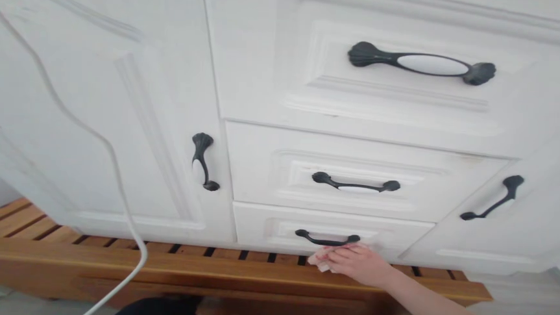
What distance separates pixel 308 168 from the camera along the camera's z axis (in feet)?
0.976

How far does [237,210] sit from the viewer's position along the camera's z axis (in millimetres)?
407

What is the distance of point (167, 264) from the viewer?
538mm

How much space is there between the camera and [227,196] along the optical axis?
384 millimetres

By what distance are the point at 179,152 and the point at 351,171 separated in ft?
0.846

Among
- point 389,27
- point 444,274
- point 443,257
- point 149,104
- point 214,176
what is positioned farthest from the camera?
point 444,274

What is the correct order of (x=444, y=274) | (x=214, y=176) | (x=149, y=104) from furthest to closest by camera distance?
(x=444, y=274)
(x=214, y=176)
(x=149, y=104)

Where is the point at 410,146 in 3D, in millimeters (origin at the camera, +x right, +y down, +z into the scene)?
(172, -20, 242)

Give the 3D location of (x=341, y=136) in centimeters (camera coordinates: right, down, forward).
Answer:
(7.8, -3.6, 24.8)

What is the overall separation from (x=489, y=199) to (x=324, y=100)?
35.8cm

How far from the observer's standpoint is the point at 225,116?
26.4cm

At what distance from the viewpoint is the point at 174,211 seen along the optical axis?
0.445m

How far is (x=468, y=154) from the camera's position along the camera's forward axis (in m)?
0.235

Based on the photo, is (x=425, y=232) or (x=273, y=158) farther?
(x=425, y=232)

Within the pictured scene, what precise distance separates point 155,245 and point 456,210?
727mm

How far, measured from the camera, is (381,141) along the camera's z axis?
0.243 m

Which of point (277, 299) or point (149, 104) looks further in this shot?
point (277, 299)

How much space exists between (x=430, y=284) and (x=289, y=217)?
47.5cm

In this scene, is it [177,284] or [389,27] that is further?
[177,284]

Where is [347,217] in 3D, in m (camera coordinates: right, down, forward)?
(0.132, 0.155, 0.368)

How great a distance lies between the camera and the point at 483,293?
0.411 meters

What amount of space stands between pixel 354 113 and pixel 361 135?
0.132 feet

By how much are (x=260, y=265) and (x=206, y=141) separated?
1.537ft
